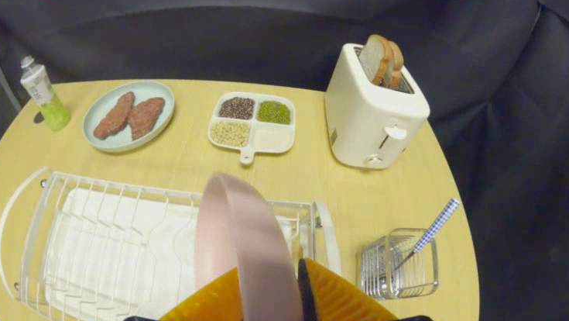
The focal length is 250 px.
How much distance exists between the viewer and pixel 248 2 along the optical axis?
0.438 m

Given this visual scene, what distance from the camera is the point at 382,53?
34.8cm

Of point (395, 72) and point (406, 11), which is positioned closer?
point (395, 72)

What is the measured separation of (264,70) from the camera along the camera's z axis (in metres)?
0.608

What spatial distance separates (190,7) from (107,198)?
488mm

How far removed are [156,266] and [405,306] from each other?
15.12 inches

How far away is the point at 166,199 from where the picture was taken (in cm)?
35.0

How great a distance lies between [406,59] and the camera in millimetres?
569

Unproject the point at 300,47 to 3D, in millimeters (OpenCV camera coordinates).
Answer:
(40, -316, 551)

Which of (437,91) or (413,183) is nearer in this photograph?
(413,183)

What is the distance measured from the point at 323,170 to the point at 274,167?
88mm

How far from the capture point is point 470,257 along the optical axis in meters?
0.354

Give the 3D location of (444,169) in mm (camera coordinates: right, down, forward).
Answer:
(370, 21, 490)

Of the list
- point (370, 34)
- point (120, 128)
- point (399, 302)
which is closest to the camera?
point (399, 302)

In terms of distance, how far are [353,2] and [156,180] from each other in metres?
0.584

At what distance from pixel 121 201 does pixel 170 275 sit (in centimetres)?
16.1

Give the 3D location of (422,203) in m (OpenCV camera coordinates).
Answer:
(0.266, 0.093, 0.422)

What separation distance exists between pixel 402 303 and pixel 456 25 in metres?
0.743

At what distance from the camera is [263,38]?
525 mm

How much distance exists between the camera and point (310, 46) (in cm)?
55.0

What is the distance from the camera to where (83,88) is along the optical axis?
1.707 feet

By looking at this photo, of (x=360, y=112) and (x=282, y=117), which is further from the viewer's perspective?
(x=282, y=117)

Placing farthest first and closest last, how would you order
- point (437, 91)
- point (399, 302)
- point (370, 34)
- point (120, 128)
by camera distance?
point (437, 91) → point (370, 34) → point (120, 128) → point (399, 302)
